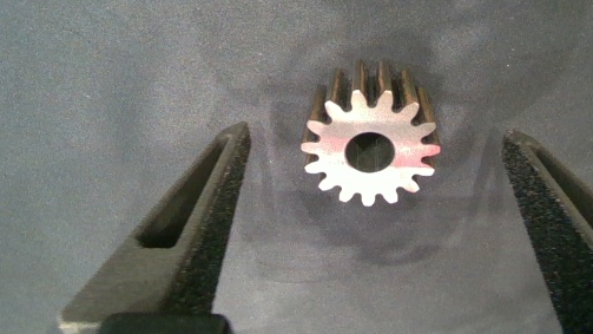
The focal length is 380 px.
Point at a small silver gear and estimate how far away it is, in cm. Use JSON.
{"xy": [371, 145], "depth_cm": 12.4}
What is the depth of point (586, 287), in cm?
8.0
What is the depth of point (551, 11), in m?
0.12
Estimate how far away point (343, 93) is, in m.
0.12
